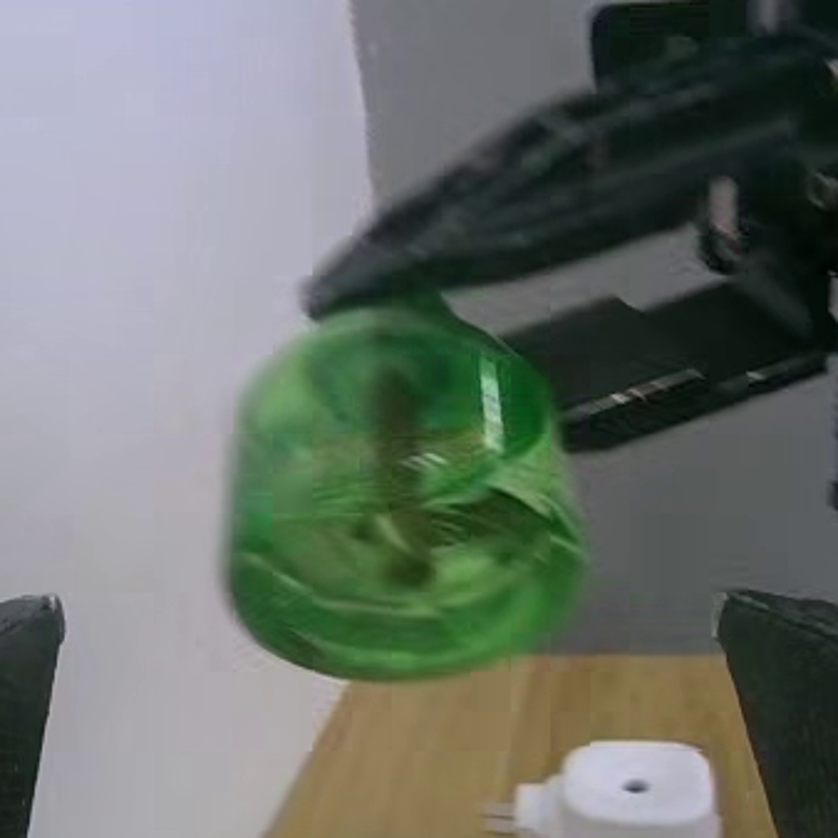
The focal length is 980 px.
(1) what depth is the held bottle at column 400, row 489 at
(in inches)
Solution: 4.6 in
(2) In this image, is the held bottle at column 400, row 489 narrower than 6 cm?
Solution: yes
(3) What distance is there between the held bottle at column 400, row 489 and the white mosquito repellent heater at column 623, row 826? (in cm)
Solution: 28.0 cm
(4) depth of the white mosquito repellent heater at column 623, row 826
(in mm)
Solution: 353 mm
